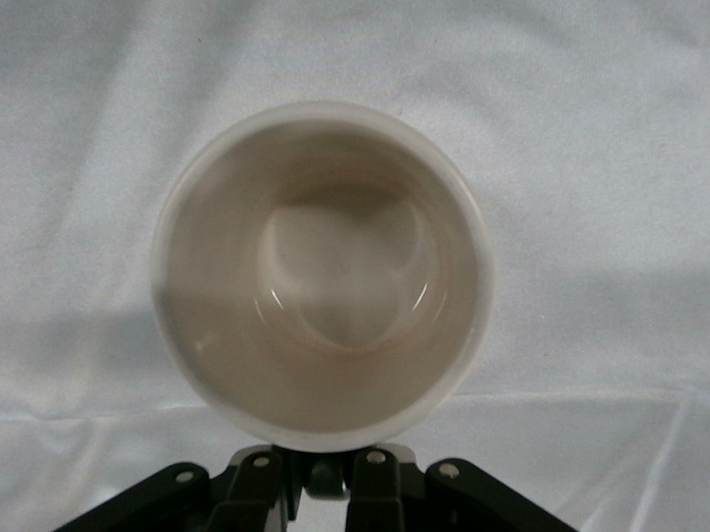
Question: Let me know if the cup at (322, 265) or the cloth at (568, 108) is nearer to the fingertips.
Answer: The cup

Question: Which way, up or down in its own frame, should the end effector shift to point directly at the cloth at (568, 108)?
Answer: Up

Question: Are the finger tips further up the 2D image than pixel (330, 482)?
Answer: Yes

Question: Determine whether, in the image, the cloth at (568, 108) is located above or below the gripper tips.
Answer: Above

